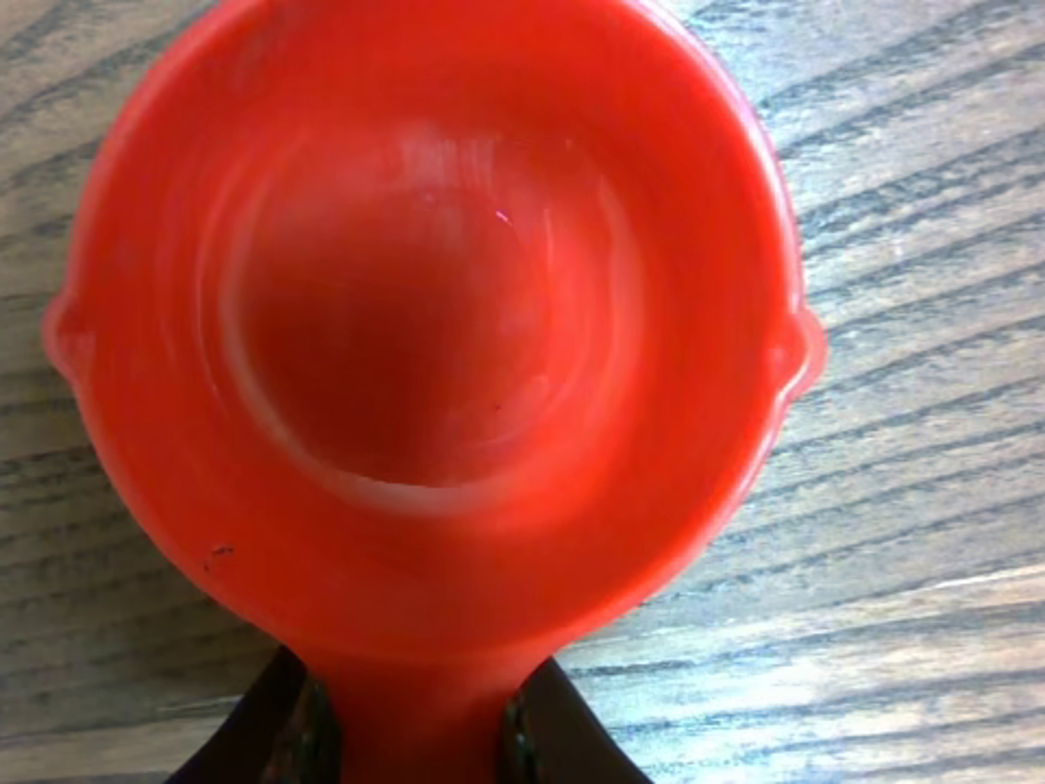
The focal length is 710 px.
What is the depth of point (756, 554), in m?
0.10
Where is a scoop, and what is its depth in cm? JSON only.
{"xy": [434, 338], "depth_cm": 8.9}
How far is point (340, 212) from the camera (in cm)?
8.5
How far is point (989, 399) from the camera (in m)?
0.09
